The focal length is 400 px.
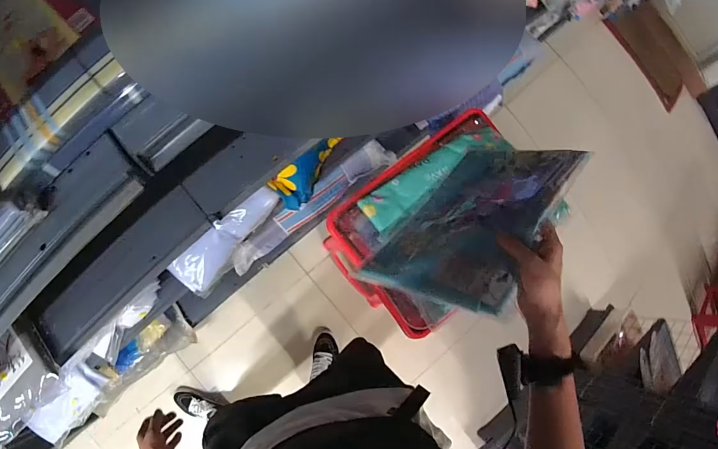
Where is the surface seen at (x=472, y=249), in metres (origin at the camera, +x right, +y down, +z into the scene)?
(0.158, 0.031, 0.531)

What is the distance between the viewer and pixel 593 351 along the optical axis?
1.309 m

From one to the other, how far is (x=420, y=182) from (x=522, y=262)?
14.67 inches

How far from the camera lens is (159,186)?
0.600m

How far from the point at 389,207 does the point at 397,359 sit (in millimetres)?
803

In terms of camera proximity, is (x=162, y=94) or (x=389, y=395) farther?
(x=389, y=395)

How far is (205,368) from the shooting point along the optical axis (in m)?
1.348

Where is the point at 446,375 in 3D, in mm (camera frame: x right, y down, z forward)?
(372, 589, 1476)

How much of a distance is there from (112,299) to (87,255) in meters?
0.093

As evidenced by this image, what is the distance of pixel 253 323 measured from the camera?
1403 mm

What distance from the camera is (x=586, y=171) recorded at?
1.724 m

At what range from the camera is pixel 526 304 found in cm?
45.4

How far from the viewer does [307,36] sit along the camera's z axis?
35.7 centimetres

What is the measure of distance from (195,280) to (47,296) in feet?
1.226

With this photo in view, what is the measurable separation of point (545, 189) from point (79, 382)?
1.163 m

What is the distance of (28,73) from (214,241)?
0.659 m

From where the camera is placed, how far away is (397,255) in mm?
623

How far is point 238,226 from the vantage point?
2.927 ft

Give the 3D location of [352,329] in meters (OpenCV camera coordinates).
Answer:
(-0.018, 0.386, 1.423)
